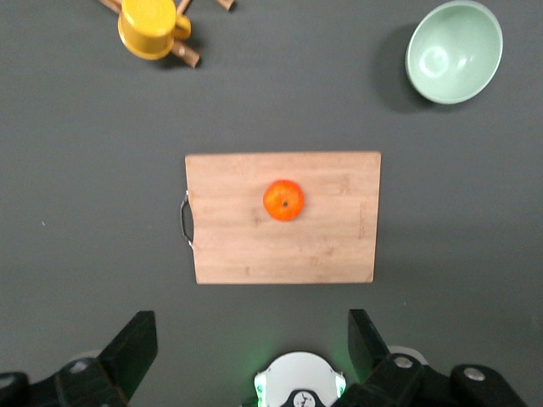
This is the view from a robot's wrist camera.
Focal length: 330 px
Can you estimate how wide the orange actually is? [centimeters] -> 6.5 cm
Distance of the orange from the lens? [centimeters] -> 51.4 cm
